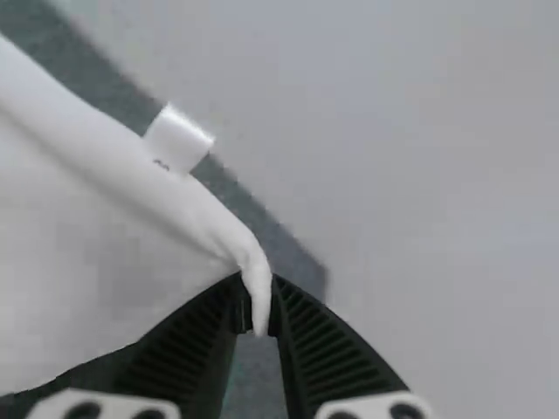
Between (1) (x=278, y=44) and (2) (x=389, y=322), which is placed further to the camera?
(2) (x=389, y=322)

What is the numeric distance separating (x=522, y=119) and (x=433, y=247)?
0.697ft

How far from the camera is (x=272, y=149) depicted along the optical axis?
0.542 meters

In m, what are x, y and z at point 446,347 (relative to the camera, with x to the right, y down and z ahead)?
(0.215, 0.188, 0.537)

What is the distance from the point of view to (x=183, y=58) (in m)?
0.480

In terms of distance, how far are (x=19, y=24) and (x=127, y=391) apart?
18.44 inches

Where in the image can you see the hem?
(131, 161)

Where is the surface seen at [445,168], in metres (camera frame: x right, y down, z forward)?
(0.199, -0.053, 0.502)

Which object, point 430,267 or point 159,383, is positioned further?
point 430,267

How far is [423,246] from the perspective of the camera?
58.3 centimetres

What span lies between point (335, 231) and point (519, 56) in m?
0.332

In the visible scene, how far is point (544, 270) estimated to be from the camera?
49.5 centimetres

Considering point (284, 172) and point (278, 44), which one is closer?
point (278, 44)

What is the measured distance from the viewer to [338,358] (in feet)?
0.297

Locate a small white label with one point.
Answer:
(176, 139)

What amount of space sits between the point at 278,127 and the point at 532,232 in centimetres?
34.7

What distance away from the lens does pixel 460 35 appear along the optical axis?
400 millimetres

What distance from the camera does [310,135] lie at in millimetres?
510

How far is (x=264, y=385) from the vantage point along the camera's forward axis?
1.712 ft
